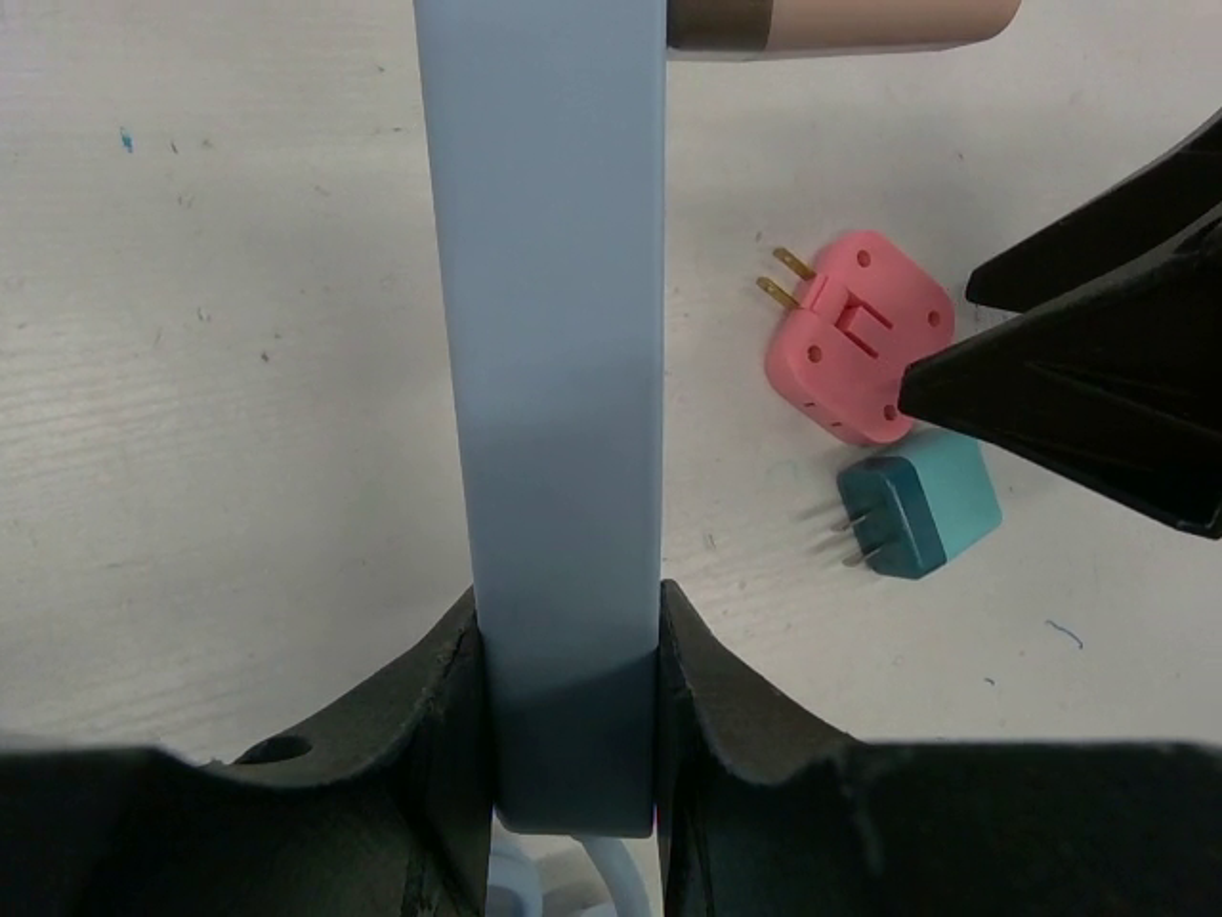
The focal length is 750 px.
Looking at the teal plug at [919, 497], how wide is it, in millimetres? 50 millimetres.
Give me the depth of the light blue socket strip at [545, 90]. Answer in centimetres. 7.9 centimetres.
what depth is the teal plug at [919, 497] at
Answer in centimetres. 24.5 centimetres.
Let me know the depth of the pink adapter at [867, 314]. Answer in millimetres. 253 millimetres.
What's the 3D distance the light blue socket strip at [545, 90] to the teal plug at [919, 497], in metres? 0.203 metres.
